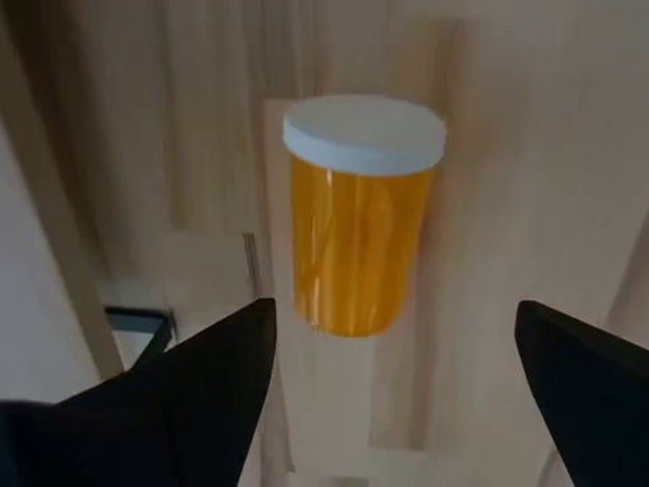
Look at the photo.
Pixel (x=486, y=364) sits 19.0 cm from the camera.
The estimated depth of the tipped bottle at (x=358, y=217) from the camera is 11.3 cm.
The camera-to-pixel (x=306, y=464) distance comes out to 24.5 cm.
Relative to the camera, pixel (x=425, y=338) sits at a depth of 18.7 cm.
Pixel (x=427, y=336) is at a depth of 18.6 cm.
